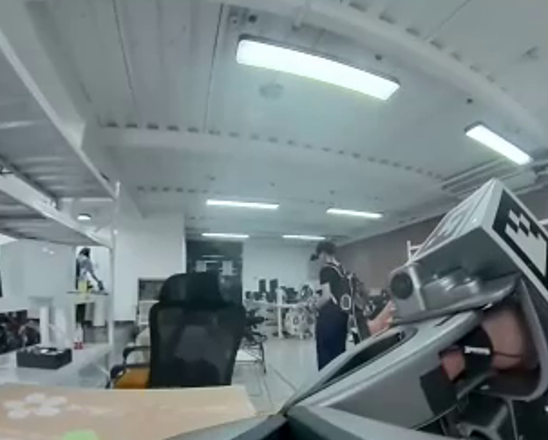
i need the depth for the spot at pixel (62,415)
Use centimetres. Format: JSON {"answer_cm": 44.0}
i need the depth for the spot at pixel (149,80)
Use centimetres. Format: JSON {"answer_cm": 225.7}
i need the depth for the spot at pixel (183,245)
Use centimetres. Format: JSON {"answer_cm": 534.8}
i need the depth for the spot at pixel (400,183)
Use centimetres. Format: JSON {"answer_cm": 430.1}
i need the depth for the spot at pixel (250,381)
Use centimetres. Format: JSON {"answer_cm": 290.2}
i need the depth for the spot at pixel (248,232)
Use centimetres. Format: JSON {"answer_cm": 519.3}
